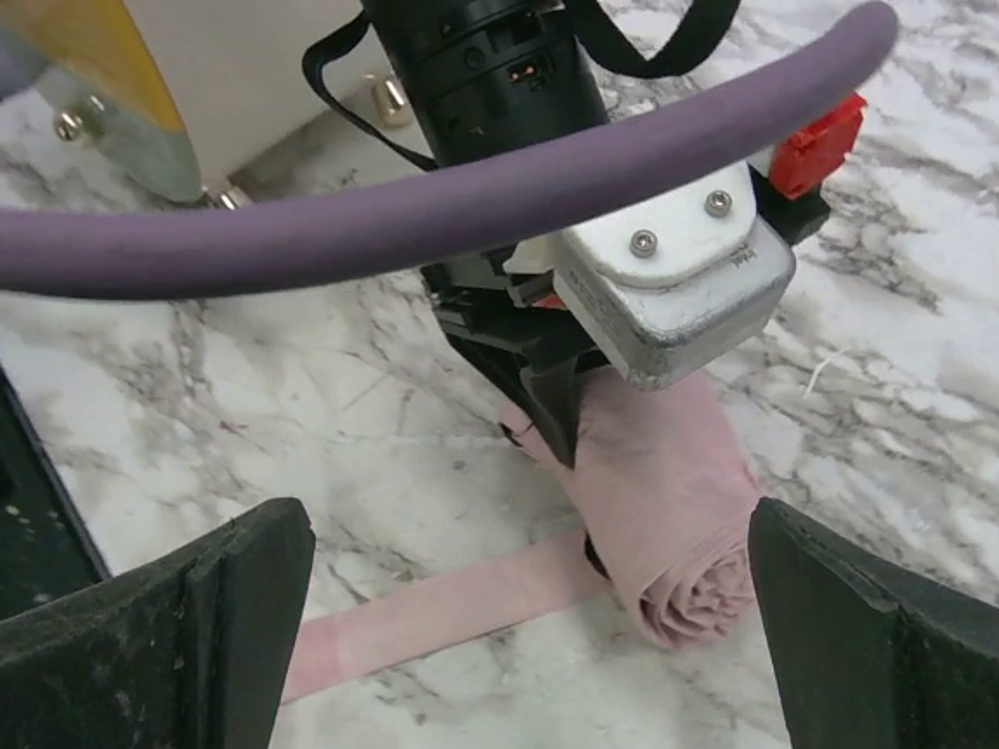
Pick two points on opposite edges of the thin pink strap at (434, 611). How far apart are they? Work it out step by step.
Physical span ≈ 3.0 cm
Edges: (423, 579), (447, 648)
Span in the image = √((447 - 423)² + (648 - 579)²) = 73 px
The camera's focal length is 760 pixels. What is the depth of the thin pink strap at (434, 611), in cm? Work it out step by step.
Distance from the camera = focal length × physical span / span in the image = 760 × 3.0 / 73 = 31.2 cm
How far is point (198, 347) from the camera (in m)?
0.392
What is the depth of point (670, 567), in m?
0.251
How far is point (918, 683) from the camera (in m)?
0.079
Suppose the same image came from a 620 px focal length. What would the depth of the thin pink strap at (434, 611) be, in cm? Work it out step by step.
Distance from the camera = focal length × physical span / span in the image = 620 × 3.0 / 73 = 25.5 cm
